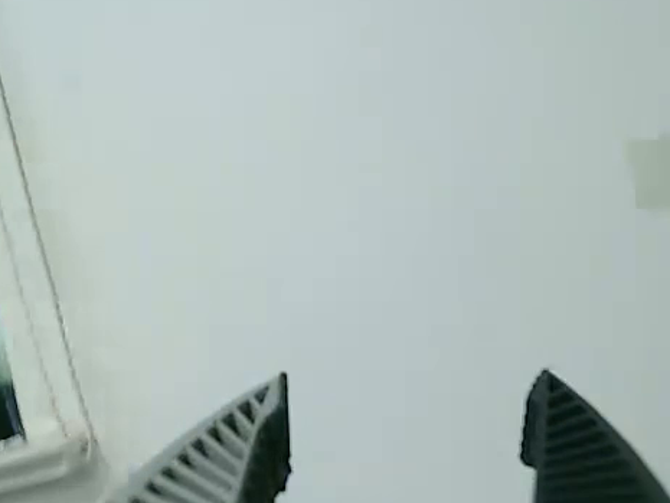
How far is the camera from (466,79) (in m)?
0.585

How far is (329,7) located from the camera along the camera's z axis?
2.003 feet

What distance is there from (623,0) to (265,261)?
15.30 inches

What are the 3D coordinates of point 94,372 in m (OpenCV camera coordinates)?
(-0.241, 0.121, 0.656)

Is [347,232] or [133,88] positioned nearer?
[347,232]

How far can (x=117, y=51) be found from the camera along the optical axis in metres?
0.654

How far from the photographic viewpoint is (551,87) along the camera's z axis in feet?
1.869

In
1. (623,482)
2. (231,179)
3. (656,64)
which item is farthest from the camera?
(231,179)

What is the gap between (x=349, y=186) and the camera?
603 mm

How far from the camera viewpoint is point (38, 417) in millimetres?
658

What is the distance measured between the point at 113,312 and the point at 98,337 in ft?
0.101

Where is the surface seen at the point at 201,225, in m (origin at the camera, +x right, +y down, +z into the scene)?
(-0.129, -0.025, 0.633)

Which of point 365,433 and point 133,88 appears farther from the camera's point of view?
point 133,88

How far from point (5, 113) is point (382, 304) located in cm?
42.8

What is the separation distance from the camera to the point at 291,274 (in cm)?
61.3

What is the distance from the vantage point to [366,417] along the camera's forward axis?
59.6 cm

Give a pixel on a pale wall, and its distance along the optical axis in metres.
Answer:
(474, 150), 0.581 metres

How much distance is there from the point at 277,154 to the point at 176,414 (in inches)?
10.66
